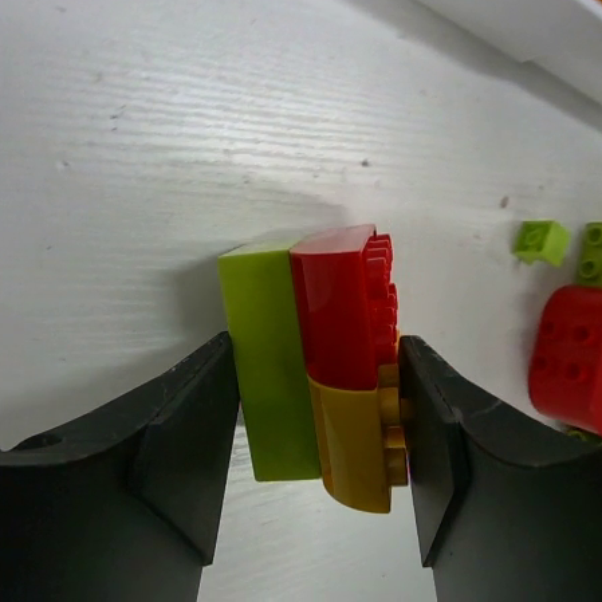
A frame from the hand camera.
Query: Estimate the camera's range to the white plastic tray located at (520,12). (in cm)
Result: Approx. 18.1 centimeters.
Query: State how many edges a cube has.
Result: A cube has 12 edges.
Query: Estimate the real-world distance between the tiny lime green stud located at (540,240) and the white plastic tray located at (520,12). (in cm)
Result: Approx. 8.7 centimeters.
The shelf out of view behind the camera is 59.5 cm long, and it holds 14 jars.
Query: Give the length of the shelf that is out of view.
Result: The shelf is 59.5 cm long.
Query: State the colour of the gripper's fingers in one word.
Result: Black
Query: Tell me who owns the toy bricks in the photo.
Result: I can't tell who owns the toy bricks from the photo.
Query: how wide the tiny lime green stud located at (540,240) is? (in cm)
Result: Approx. 2.2 centimeters.
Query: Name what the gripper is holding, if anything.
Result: toy building bricks
